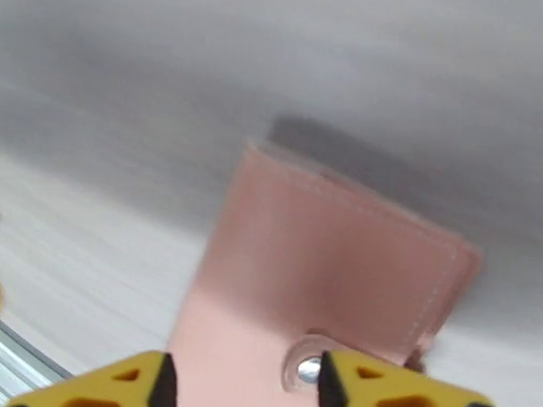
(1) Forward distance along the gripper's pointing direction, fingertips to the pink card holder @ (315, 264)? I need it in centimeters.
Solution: 4.5 cm
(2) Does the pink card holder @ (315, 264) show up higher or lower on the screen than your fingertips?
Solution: higher
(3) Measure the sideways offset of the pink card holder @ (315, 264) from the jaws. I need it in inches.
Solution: 0.6 in to the right
